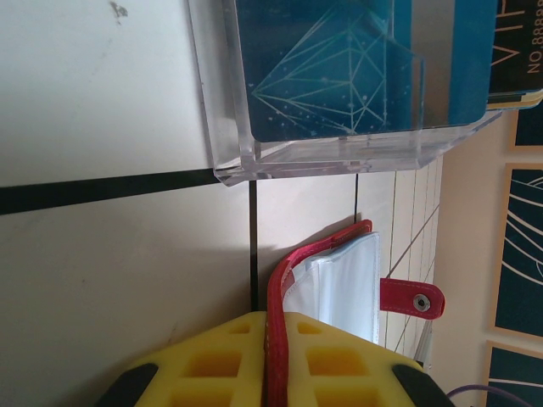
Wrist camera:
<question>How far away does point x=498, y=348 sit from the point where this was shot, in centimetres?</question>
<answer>Somewhere near 65.0 cm.</answer>
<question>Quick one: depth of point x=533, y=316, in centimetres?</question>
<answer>Depth: 61.5 cm.</answer>
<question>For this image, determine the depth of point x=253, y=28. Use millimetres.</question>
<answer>It's 69 mm away.</answer>
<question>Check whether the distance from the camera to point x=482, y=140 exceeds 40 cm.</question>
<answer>Yes</answer>
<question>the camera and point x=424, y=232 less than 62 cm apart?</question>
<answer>Yes</answer>
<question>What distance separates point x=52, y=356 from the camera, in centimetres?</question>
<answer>Around 5.6 cm.</answer>
